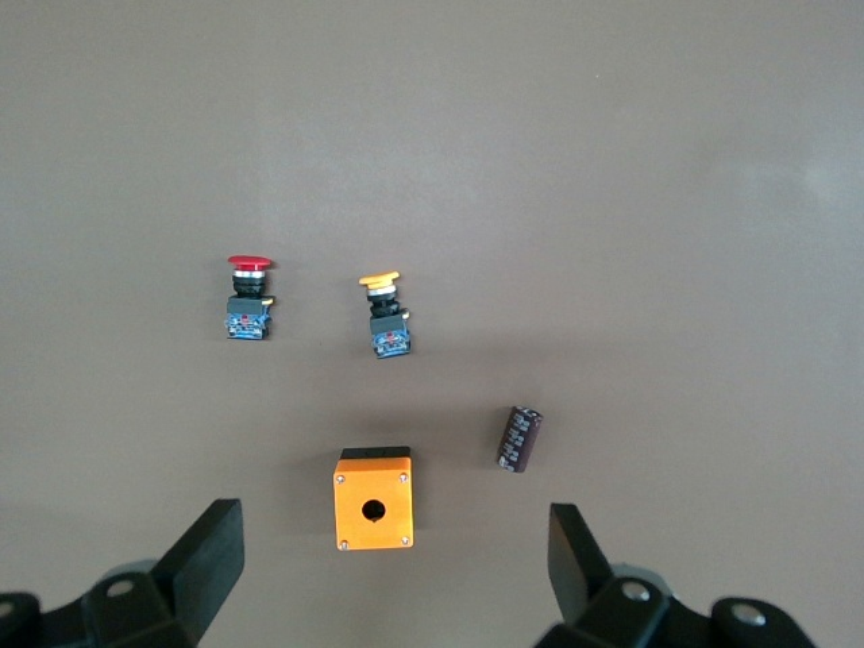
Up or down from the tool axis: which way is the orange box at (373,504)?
Down.
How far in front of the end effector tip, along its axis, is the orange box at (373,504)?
About 32.6cm.
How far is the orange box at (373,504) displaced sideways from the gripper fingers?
4.6cm left.
